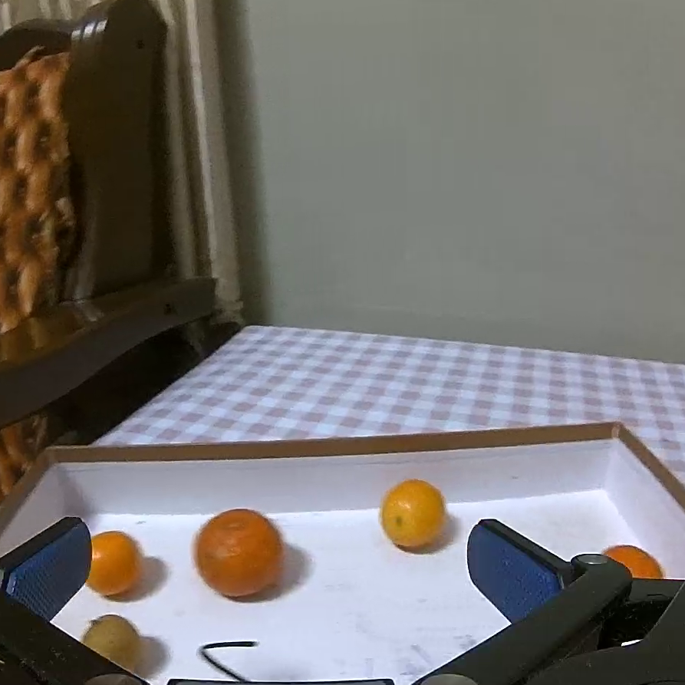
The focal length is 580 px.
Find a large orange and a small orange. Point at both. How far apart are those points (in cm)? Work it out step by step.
Large orange: at (238, 551), depth ≈ 24.2 cm
Small orange: at (113, 563), depth ≈ 24.9 cm
Offset across the image ≈ 5.9 cm
Depth offset = 24.9 - 24.2 = 0.7 cm
Straight-line distance = sqrt(offset across the image^2 + depth offset^2) = sqrt(5.9^2 + 0.7^2) = 5.9 cm
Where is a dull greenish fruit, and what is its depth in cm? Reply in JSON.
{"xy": [111, 640], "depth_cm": 20.8}
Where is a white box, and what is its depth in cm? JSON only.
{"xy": [658, 477], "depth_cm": 24.2}
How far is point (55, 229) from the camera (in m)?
0.53
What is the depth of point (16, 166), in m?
0.54
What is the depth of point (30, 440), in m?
0.55
